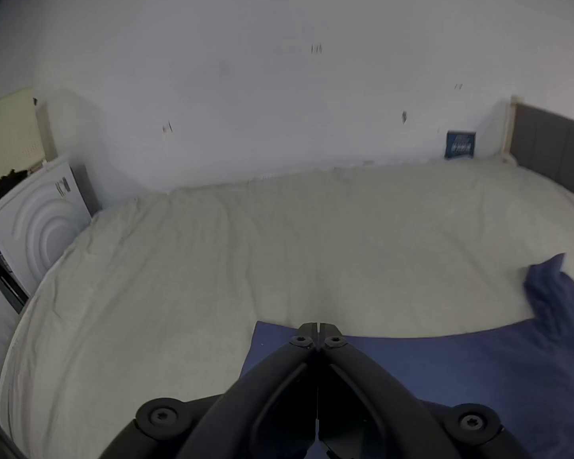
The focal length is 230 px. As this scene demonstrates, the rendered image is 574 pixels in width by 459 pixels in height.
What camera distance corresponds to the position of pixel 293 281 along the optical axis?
39.2 centimetres

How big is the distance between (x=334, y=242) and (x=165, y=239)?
18.38 inches

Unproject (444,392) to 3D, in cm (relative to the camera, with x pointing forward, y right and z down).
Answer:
(18.4, 18.4, 20.6)

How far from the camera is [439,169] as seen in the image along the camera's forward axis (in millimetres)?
616

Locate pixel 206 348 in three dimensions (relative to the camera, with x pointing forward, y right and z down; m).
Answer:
(0.310, -0.130, 0.182)

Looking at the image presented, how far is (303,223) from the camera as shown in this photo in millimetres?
529

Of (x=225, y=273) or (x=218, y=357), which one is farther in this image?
(x=225, y=273)

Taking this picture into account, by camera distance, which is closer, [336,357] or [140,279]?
[336,357]

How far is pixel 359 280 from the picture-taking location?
364mm

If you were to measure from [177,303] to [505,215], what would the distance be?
77.6 centimetres

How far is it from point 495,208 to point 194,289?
73.7cm

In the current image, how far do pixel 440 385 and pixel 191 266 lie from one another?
50.3 centimetres

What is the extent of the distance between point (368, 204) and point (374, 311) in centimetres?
30.7

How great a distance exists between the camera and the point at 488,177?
51.2 centimetres

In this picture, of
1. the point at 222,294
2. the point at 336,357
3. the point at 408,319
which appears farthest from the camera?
the point at 222,294

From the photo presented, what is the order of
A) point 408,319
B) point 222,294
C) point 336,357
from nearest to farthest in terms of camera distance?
1. point 336,357
2. point 408,319
3. point 222,294

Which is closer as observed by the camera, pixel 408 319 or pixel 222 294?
pixel 408 319

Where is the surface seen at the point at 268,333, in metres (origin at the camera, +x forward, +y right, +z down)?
(0.313, -0.031, 0.153)

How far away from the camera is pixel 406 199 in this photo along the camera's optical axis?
1.718ft

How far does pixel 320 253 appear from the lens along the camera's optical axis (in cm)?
43.7

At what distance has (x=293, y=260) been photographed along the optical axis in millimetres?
436

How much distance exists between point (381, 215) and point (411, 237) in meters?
0.098

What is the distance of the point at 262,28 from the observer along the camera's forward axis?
50.2 cm
